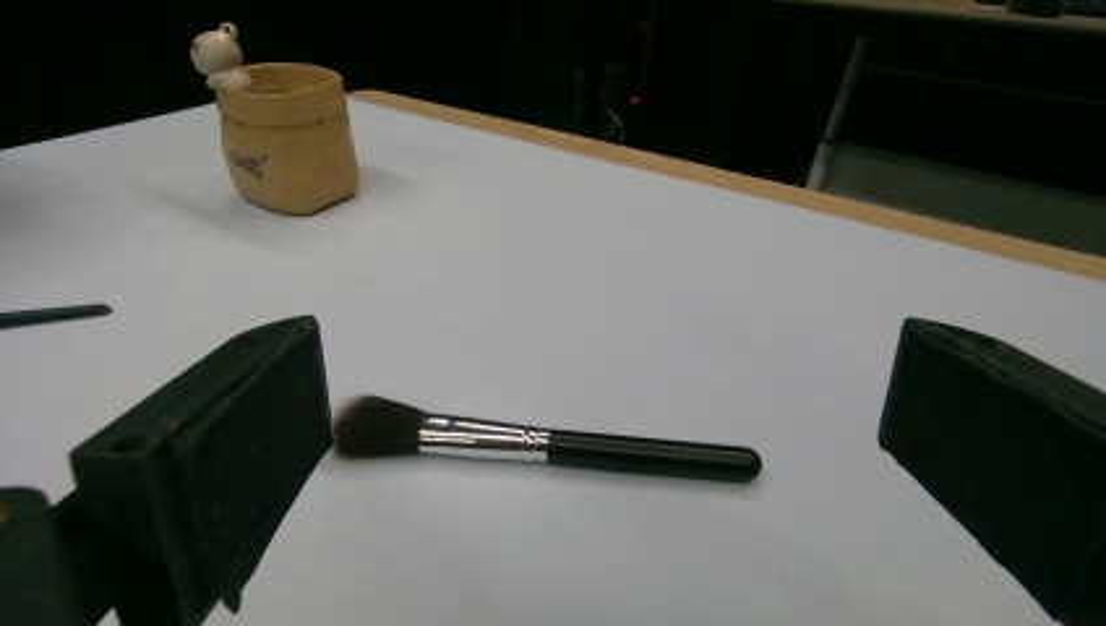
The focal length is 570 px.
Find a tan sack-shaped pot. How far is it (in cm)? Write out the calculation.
Location: (290, 152)
Opposite edges: (225, 149), (349, 128)
Span in pixels = sqrt((349 - 225)^2 + (149 - 128)^2) = 126 px
Actual span: about 7.5 cm
Depth = focal length * actual span / span in pixels = 570 * 7.5 / 126 = 33.9 cm
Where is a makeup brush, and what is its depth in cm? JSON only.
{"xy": [382, 429], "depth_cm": 19.6}
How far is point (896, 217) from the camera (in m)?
0.428
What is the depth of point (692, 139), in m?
1.771
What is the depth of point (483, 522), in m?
0.183
